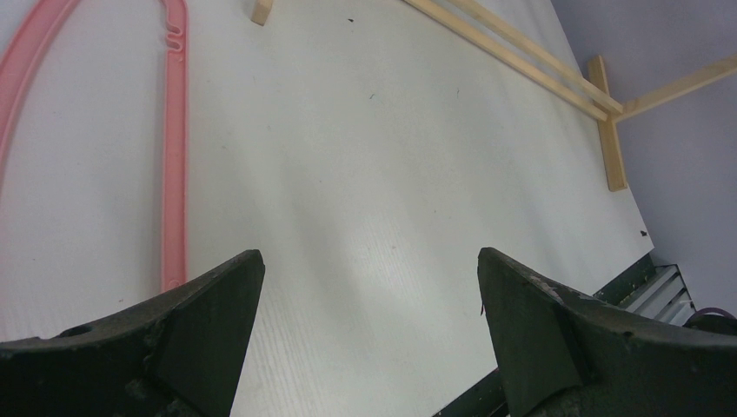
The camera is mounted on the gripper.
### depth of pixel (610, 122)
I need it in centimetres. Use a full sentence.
The estimated depth of pixel (610, 122) from the camera is 64.4 centimetres.

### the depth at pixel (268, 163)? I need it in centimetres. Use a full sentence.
From the lens, pixel (268, 163) is about 30.9 centimetres away.

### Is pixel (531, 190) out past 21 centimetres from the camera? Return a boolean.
true

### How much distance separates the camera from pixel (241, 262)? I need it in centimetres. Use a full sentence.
The camera is separated from pixel (241, 262) by 12.4 centimetres.

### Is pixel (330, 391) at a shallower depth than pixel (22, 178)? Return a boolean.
false

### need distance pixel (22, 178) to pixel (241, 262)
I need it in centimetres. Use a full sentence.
A string stretched from pixel (22, 178) to pixel (241, 262) would measure 19.6 centimetres.

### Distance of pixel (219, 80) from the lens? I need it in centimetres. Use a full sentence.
Measured from the camera, pixel (219, 80) is 30.6 centimetres away.

